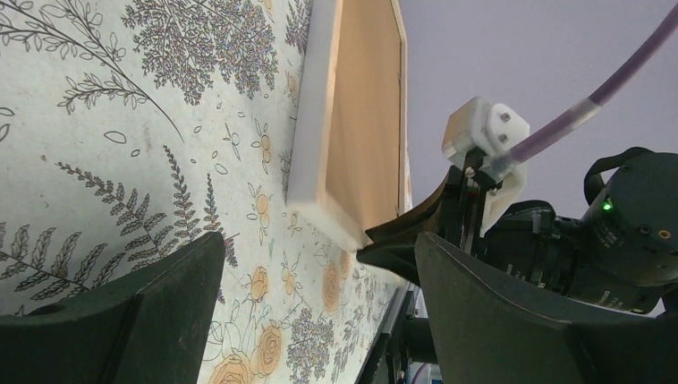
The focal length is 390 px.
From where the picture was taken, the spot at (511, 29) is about 28.7 inches away.
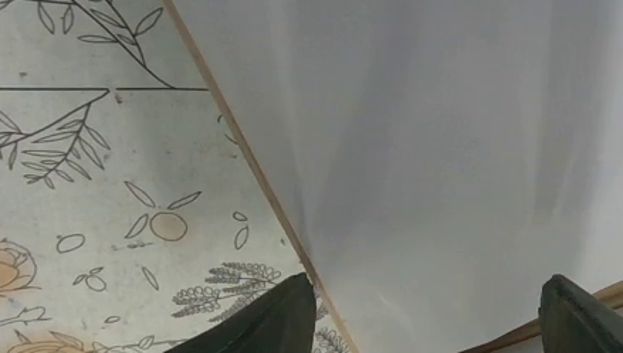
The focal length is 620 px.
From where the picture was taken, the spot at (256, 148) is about 5.9 inches away.
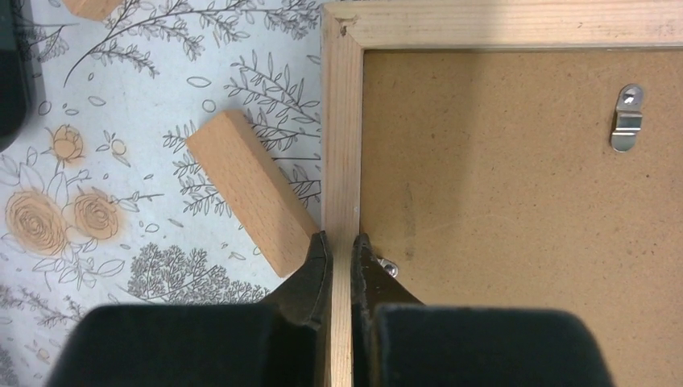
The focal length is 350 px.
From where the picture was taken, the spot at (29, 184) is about 7.3 inches away.
